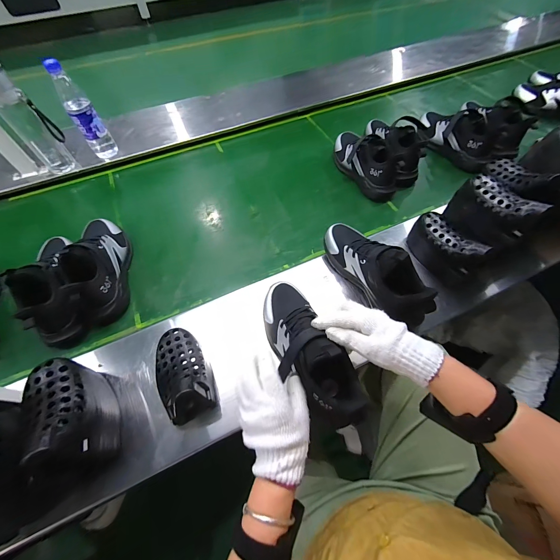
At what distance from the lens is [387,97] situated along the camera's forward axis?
1.01 meters

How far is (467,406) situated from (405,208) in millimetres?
536

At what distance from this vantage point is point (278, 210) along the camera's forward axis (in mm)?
686

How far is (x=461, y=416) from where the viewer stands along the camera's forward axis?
0.31m

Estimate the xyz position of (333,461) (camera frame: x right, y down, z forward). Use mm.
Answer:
(204, 689, 999)

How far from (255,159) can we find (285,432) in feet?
2.42

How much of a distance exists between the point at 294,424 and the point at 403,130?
751 millimetres

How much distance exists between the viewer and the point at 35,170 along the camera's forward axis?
2.480 feet

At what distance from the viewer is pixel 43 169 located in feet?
2.53

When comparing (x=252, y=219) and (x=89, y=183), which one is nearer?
(x=252, y=219)

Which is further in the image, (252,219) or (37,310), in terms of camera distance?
(252,219)

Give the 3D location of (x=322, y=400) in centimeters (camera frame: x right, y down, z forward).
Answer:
(5.9, 17.0, 37.0)

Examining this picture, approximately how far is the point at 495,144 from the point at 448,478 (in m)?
0.82

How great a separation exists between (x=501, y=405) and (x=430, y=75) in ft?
4.35

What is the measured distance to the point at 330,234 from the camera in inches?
21.82

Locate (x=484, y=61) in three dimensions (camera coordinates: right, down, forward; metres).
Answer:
(0.825, -0.883, 1.061)

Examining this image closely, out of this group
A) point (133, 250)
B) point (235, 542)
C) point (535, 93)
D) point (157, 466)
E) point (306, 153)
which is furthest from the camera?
point (535, 93)

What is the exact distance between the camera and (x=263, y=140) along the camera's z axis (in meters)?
0.84

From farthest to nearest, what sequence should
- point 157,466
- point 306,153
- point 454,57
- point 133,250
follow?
point 454,57 → point 306,153 → point 133,250 → point 157,466

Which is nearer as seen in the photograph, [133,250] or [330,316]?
[330,316]

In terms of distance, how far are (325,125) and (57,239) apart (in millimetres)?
994

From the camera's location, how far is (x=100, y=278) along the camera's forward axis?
0.51m

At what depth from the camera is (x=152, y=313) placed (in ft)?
1.86
